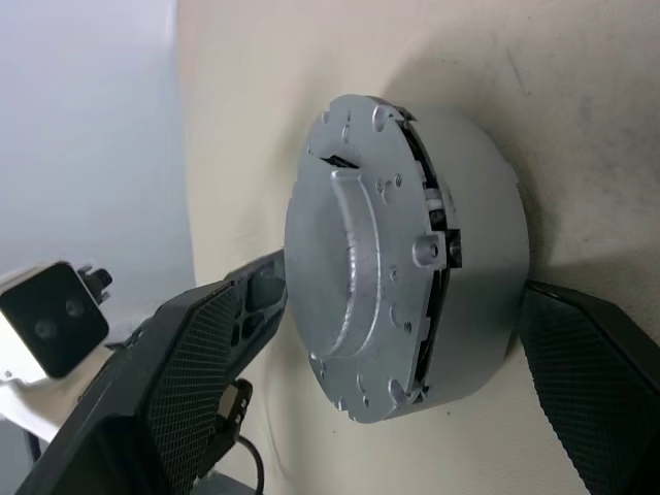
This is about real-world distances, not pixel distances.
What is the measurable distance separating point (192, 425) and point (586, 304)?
0.241ft

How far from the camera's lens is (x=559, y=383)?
0.077 metres

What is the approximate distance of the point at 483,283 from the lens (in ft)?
0.265

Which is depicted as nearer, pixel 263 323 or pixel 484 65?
pixel 484 65

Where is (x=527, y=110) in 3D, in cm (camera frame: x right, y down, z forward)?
(4.8, -3.2, 9.5)

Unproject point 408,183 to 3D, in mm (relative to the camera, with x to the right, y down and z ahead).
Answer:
(17, -13, 80)

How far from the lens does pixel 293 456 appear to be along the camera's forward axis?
26.4 cm

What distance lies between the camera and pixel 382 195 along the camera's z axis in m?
0.089

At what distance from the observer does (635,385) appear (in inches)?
2.40

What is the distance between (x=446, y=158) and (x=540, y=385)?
5.0cm

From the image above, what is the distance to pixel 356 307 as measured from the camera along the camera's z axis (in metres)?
0.095

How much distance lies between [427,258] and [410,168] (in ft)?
0.059

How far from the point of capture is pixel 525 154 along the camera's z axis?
98 millimetres

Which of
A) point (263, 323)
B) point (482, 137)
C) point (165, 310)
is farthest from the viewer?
point (263, 323)

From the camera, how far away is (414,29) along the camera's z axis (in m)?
0.127

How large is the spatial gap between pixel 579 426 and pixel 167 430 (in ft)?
0.233

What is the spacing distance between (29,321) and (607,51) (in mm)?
195

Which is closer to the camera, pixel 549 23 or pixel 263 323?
pixel 549 23

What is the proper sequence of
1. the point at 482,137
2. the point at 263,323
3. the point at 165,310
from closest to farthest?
the point at 165,310
the point at 482,137
the point at 263,323

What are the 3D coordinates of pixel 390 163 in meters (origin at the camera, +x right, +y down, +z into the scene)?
(0.014, -0.018, 0.086)

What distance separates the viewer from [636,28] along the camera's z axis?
0.247 ft

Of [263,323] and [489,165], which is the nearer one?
[489,165]

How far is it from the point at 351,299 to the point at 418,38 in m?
0.087
